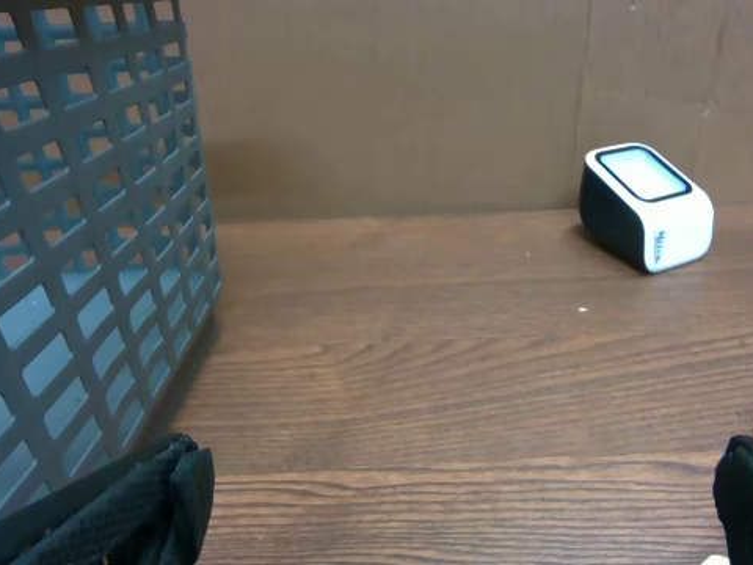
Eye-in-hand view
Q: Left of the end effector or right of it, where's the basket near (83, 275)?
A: left
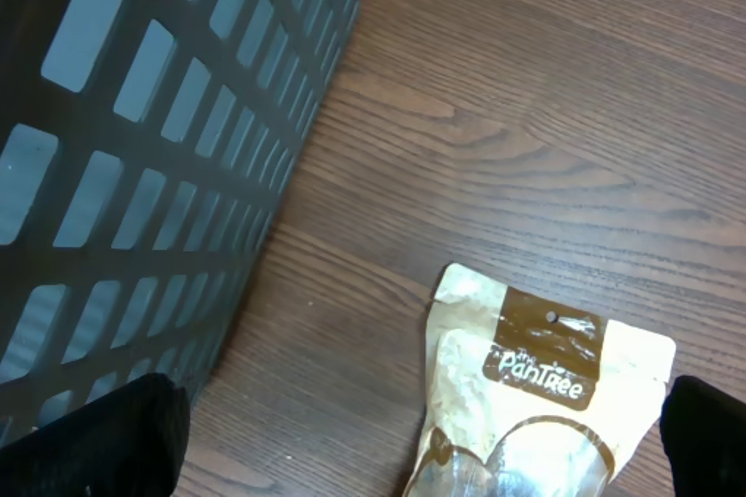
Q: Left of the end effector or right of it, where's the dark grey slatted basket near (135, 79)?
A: left
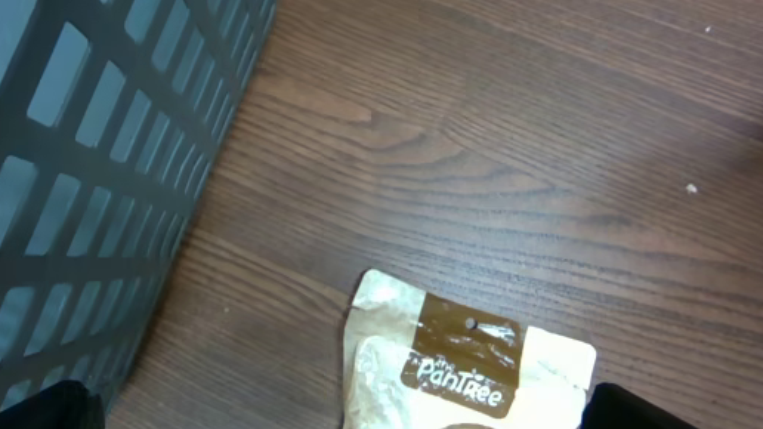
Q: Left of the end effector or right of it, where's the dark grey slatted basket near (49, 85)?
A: left
